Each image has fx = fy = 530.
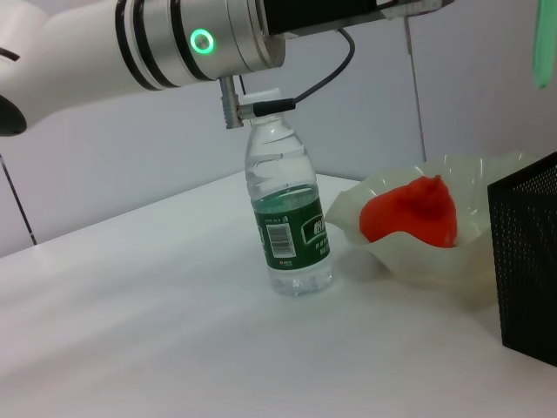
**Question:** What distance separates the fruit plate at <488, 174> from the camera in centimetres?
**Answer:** 53.6 cm

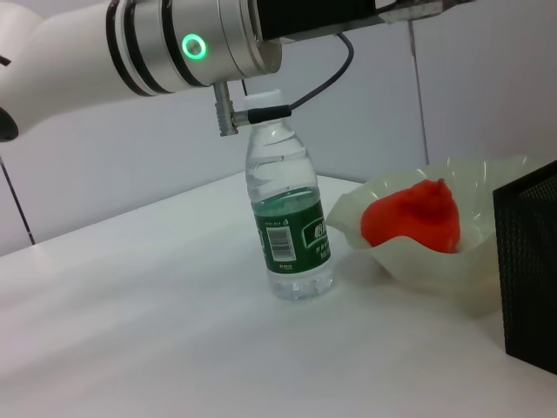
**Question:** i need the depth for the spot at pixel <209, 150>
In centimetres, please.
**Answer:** 90.4 cm

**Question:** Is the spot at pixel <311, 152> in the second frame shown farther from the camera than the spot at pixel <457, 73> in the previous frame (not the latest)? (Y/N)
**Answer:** Y

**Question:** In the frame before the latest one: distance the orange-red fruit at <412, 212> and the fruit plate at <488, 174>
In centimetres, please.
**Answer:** 13.0 cm

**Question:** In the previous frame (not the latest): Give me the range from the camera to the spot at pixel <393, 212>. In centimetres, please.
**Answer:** 45.6 cm

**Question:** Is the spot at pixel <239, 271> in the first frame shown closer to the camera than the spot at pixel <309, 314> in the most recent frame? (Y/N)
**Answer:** N

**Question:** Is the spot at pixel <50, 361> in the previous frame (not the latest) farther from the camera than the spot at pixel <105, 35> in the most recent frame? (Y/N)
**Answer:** Y

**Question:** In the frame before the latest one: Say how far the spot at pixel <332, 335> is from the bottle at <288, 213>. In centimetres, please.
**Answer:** 10.4 cm

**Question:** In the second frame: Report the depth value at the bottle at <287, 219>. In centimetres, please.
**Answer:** 42.8 cm

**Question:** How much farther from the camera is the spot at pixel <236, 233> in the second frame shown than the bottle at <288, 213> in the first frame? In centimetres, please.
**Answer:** 22.1 cm

